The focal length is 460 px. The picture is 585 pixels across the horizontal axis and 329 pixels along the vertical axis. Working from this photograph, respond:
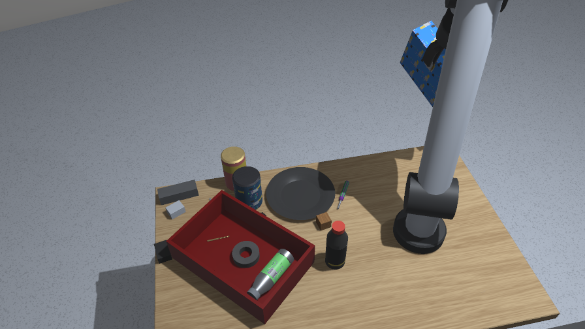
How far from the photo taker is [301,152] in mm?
2294

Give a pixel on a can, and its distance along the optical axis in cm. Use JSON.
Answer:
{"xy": [248, 186], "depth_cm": 118.4}

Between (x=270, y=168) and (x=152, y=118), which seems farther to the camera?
(x=152, y=118)

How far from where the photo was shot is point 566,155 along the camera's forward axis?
225.4 centimetres

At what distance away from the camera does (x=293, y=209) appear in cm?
125.8

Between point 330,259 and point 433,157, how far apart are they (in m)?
0.34

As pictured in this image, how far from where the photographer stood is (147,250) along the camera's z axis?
190.6 cm

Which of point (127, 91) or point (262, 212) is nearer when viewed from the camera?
point (262, 212)

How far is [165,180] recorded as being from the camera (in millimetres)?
2176

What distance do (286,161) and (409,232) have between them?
1.15 m

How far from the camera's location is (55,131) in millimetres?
2425

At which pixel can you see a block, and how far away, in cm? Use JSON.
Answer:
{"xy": [323, 221], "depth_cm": 119.7}

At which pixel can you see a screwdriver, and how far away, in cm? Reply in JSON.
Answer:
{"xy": [343, 192], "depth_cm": 128.8}

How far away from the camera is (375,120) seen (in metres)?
2.45

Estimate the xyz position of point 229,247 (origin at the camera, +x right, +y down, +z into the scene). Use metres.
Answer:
(-0.162, 0.213, 1.180)

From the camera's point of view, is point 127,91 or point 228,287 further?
point 127,91

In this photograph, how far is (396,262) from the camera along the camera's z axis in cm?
114.5

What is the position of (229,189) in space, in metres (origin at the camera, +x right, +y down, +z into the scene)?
(-0.181, 0.072, 1.318)

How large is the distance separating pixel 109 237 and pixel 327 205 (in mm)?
1139

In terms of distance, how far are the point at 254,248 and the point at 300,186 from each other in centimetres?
25.0
